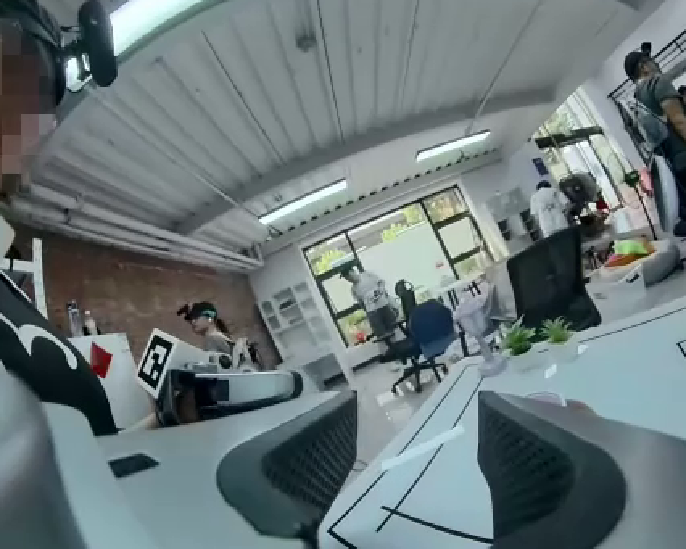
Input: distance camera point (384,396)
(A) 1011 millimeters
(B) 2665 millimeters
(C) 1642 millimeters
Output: B
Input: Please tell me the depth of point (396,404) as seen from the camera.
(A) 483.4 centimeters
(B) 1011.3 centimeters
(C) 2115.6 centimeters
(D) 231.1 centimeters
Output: D
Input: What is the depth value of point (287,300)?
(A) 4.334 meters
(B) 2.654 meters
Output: A
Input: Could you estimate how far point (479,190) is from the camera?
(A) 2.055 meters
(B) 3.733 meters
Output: B
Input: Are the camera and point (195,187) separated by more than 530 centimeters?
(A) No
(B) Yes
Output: A
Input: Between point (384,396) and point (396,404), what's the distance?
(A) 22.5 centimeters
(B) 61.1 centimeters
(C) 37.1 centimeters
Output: C
